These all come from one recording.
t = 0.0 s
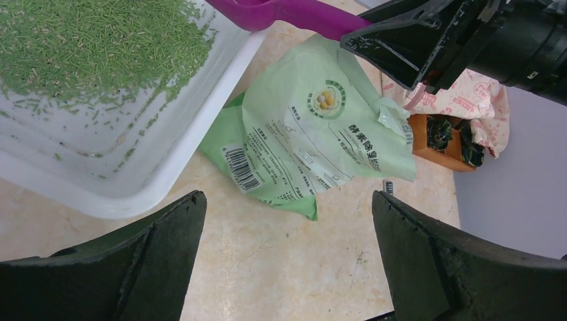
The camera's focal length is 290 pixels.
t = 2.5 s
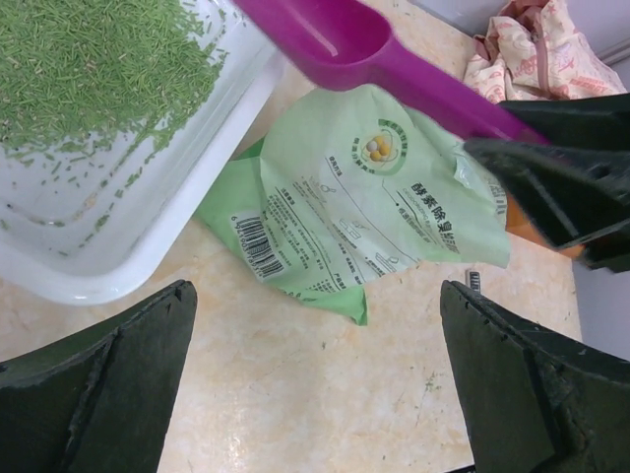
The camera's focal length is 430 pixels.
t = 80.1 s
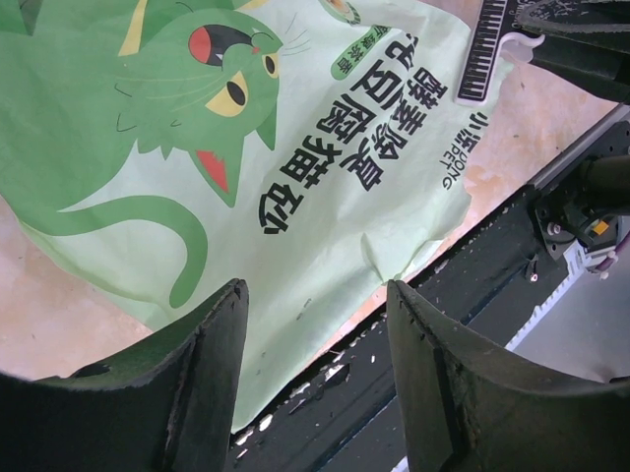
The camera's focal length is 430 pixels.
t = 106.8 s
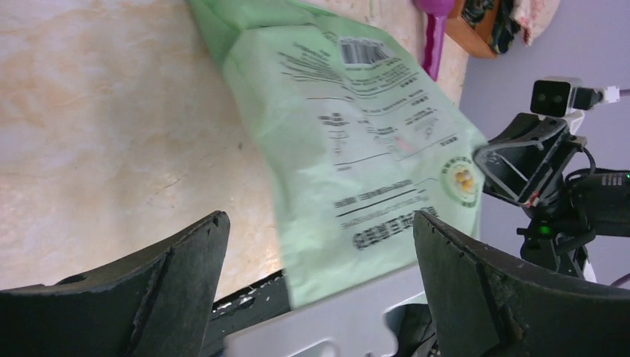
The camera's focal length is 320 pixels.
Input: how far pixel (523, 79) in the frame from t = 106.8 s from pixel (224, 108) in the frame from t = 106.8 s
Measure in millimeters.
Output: It's about 704 mm.
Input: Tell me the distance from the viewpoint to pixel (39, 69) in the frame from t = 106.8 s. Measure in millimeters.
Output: That's 192 mm.
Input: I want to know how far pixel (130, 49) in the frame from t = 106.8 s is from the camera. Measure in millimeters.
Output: Looks like 224 mm.
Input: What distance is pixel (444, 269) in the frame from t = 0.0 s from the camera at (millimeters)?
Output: I'd estimate 79 mm.
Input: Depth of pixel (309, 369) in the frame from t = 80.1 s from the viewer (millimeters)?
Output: Estimated at 306 mm.
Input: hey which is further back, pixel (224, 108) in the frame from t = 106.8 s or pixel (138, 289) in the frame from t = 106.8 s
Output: Pixel (224, 108) in the frame from t = 106.8 s is further away.
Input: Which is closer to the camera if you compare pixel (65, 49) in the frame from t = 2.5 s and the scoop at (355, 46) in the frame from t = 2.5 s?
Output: The scoop at (355, 46) in the frame from t = 2.5 s is closer to the camera.
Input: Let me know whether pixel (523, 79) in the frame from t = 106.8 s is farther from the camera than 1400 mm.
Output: no
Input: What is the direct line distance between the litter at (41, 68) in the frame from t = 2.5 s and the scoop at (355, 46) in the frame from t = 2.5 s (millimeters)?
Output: About 282 mm apart.
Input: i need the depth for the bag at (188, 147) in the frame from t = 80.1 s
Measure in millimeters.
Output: It's about 207 mm away.
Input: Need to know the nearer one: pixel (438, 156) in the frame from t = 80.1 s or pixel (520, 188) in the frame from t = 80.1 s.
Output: Pixel (438, 156) in the frame from t = 80.1 s sits closer.
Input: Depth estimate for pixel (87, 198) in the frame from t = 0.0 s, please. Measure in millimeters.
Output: 205 mm from the camera.
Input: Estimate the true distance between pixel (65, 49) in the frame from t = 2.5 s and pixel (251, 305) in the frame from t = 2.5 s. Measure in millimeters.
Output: roughly 291 mm
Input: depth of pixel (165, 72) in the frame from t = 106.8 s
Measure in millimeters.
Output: Maybe 245 mm.
